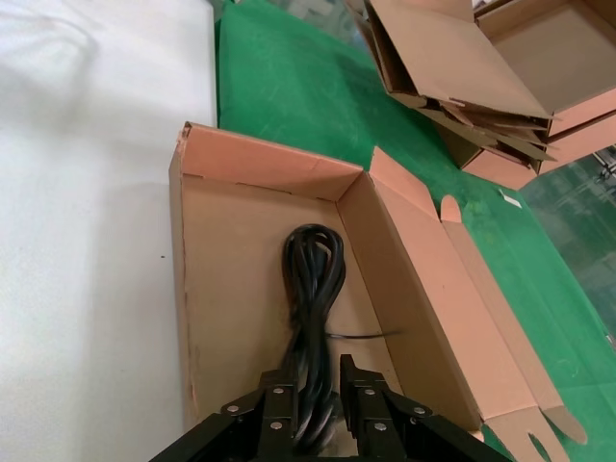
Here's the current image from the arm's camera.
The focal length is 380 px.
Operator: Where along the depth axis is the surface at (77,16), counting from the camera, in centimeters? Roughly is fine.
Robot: 40
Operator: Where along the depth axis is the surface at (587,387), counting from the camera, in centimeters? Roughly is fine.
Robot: 43
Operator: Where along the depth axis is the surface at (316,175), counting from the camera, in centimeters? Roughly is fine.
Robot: 36
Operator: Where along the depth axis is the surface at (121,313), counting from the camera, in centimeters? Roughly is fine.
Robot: 24
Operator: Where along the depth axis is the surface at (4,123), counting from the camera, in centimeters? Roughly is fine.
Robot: 28
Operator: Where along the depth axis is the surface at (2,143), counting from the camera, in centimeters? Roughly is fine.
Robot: 27
